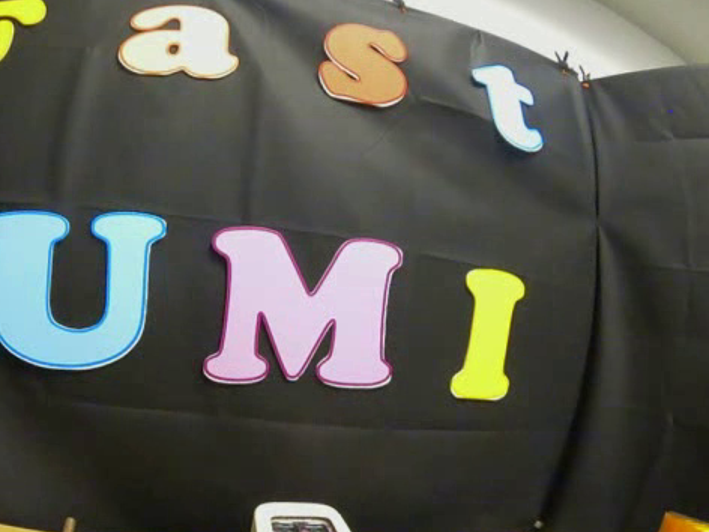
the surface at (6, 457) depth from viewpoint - 636 millimetres.
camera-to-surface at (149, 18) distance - 844 millimetres.
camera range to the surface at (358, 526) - 871 millimetres.
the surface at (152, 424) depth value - 757 millimetres.
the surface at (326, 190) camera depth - 919 millimetres.
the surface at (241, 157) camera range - 869 millimetres.
